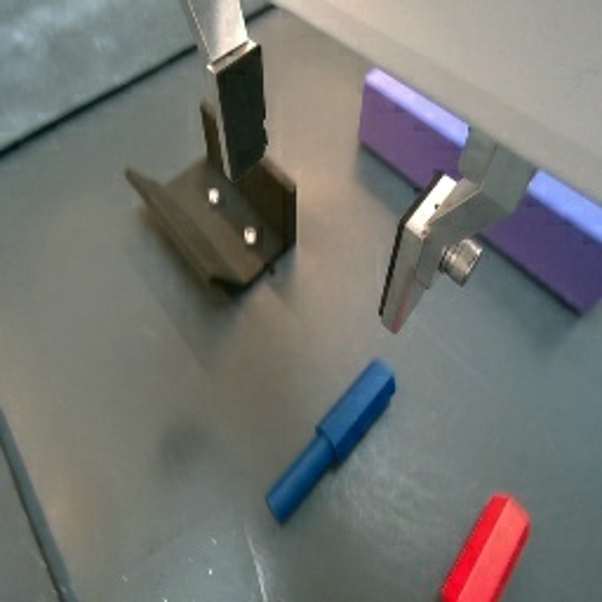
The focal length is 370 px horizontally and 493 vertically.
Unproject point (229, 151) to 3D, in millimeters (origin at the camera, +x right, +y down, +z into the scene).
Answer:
(-30, -52, 170)

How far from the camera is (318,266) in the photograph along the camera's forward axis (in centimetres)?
30.6

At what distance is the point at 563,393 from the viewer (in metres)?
0.26

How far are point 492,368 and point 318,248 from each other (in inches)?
5.94

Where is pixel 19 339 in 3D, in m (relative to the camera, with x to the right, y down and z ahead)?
(-0.207, 0.022, 0.274)

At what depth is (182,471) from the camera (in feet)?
0.76

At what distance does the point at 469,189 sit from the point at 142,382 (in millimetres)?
233

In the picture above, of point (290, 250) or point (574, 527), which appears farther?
point (290, 250)

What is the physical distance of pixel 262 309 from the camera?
0.29 meters

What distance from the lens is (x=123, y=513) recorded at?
22.0 cm

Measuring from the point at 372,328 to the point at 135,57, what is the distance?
1.188 ft

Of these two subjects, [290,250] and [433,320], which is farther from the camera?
[290,250]

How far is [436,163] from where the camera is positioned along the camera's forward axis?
1.049 ft

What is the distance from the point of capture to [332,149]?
0.38m

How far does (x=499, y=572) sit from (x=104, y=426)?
9.62 inches

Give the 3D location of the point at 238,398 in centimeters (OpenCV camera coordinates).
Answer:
(-3.9, 5.1, 25.4)

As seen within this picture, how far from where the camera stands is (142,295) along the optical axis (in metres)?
0.29

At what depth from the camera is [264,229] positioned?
31.5cm

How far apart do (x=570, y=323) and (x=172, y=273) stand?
31.7 cm

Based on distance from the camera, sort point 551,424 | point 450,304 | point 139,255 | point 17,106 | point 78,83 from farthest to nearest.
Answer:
point 78,83 > point 17,106 > point 139,255 > point 450,304 > point 551,424

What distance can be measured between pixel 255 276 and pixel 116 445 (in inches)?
5.24

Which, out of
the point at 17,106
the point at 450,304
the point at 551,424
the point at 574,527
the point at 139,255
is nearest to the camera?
the point at 574,527
